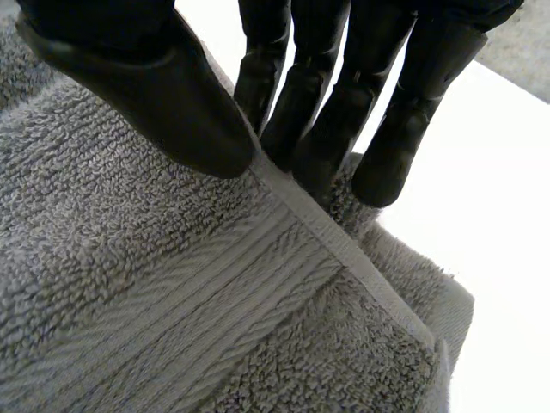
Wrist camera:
At what distance from the camera does the spot at pixel [514, 21] appear, in millimetres? -> 462 millimeters.
Does the spot at pixel [510, 117] lie beyond 220 millimeters of the camera? -> Yes.
Say the depth of the spot at pixel [449, 107]. Report lengths in millimetres. -> 394 millimeters.
Estimate how far from the lens the spot at pixel [486, 77] is. Report lengths in millimetres. -> 469 millimeters.
Can you tell me whether the spot at pixel [444, 121] or the spot at pixel [481, 63] is closer to the camera? -> The spot at pixel [444, 121].
Measure how far the spot at pixel [481, 63] and the spot at pixel [492, 40] are from each other. Report lengths in millimetres. -> 32 millimeters.
Estimate the camera's range to the spot at pixel [492, 40]. Report lengths in millimetres. -> 485 millimeters.
